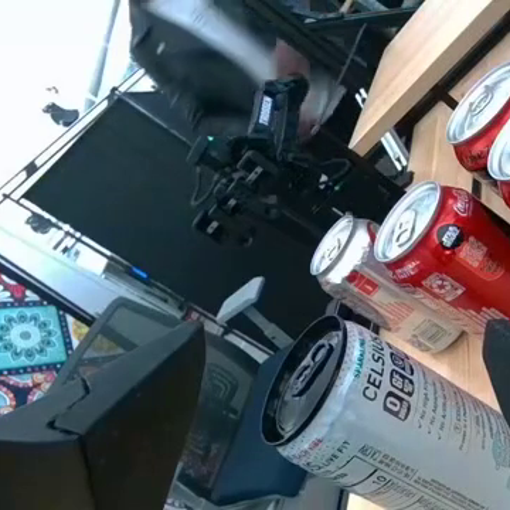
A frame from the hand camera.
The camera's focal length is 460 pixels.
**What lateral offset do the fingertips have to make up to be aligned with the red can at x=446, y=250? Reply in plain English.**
To be in line with the red can at x=446, y=250, the fingertips should slide 6.2 centimetres to the right.

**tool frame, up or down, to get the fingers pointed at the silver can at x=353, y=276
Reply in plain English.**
In the gripper's own frame, the vertical direction toward the silver can at x=353, y=276 is down.

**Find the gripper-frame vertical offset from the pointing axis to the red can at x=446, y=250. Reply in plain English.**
The up/down offset of the red can at x=446, y=250 from the tool axis, in the gripper's frame, is 2.4 centimetres down.

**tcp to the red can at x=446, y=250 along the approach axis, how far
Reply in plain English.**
The approach depth from the fingertips to the red can at x=446, y=250 is about 12.5 centimetres.

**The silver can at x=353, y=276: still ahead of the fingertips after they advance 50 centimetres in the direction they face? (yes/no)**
No

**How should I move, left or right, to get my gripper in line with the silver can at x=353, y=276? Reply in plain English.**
With respect to the fingers, the silver can at x=353, y=276 is located on the right.

